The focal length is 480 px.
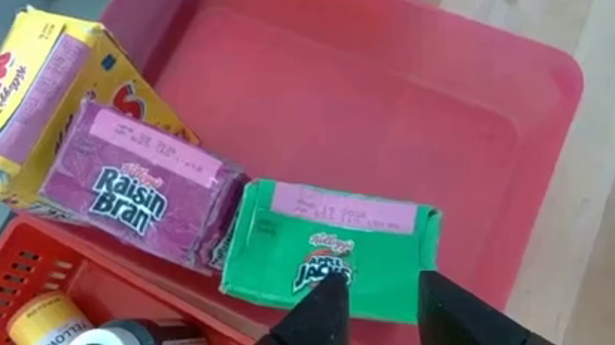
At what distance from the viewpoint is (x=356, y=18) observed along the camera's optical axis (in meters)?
0.286

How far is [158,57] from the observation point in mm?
327

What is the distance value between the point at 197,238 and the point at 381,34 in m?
0.175

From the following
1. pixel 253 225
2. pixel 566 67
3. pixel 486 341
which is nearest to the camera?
pixel 486 341

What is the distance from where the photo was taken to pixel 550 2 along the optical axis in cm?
32.1

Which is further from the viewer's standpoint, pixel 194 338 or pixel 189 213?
pixel 194 338

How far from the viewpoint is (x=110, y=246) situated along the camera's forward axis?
24.0 cm

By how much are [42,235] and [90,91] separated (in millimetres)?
101

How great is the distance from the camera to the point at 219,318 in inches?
8.90

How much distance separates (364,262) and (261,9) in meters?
0.219

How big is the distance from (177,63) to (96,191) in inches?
6.74

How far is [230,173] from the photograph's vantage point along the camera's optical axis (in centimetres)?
17.9

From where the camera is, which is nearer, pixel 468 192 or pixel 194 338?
pixel 194 338

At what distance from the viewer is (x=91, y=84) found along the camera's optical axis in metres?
0.211

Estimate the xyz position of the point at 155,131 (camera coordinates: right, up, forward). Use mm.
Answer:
(-57, 15, 186)

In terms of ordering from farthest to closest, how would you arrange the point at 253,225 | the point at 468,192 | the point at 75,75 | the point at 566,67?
the point at 468,192 → the point at 566,67 → the point at 75,75 → the point at 253,225

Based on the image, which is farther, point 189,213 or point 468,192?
point 468,192

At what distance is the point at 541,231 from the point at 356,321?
0.122 meters

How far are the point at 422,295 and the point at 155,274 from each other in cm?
16.2

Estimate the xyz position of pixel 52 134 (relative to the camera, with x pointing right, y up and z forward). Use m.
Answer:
(-0.100, 0.015, 0.196)

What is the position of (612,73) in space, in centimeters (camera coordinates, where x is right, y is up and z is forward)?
(19.6, 6.4, 30.1)

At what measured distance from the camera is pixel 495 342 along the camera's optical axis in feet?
0.223

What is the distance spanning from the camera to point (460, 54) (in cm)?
26.6
